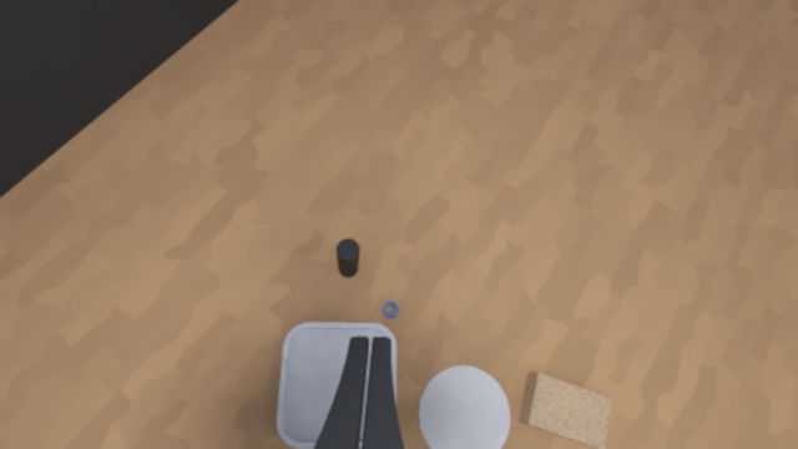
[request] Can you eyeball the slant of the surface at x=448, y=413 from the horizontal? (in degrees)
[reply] 0 degrees
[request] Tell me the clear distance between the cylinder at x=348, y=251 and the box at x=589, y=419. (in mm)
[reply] 215 mm
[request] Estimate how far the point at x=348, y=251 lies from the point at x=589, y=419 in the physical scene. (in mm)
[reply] 292 mm
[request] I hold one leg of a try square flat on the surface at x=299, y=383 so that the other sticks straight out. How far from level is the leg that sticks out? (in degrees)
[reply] 90 degrees
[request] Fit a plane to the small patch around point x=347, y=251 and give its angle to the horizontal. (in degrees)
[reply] 1 degree
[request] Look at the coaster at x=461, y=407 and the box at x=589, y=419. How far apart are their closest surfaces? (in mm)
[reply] 9 mm
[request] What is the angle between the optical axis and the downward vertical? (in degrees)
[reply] 20 degrees
